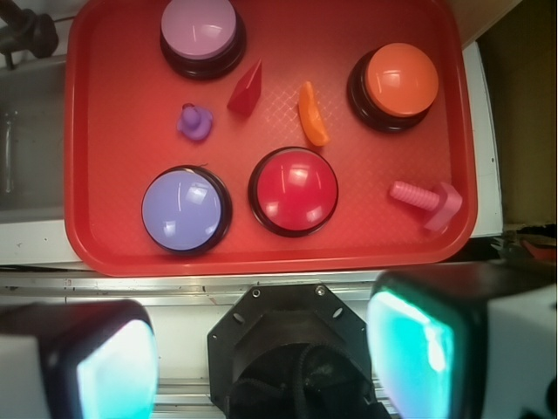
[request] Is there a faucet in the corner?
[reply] Yes, at the top left.
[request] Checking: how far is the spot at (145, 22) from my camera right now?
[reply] 0.283 m.
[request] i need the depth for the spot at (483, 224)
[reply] 0.295 m.
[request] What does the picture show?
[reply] A red tray holding four round push buttons and several small colorful objects sits beside a sink, with a gripper's glowing fingers in the foreground.
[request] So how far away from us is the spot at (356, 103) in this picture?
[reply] 0.278 m.
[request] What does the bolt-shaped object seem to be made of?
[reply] It seems to be made of plastic.
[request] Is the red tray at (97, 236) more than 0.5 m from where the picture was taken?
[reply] No.
